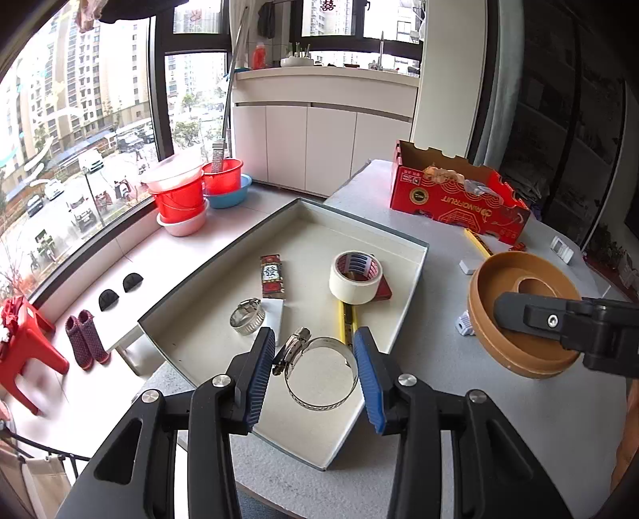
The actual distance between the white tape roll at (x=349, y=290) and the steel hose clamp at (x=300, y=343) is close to 12 cm.
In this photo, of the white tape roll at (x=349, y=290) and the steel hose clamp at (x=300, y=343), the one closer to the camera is the steel hose clamp.
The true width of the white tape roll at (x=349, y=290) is 5 cm.
